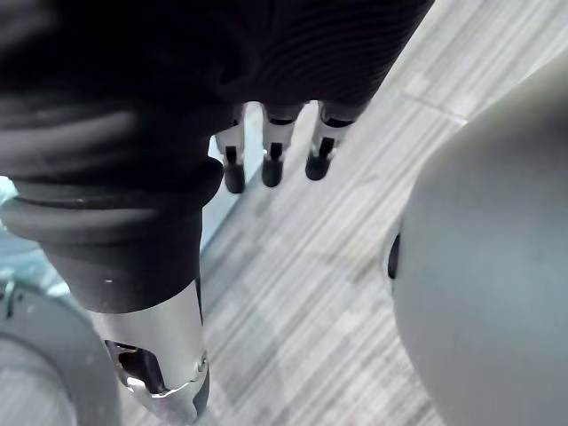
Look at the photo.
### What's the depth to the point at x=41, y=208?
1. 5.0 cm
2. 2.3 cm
1

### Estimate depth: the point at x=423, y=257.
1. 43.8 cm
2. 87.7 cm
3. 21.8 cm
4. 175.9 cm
3

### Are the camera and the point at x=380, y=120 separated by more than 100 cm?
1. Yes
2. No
2

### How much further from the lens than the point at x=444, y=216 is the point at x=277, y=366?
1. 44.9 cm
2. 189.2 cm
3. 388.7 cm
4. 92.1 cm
1

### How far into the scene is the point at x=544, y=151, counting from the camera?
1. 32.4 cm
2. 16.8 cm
2

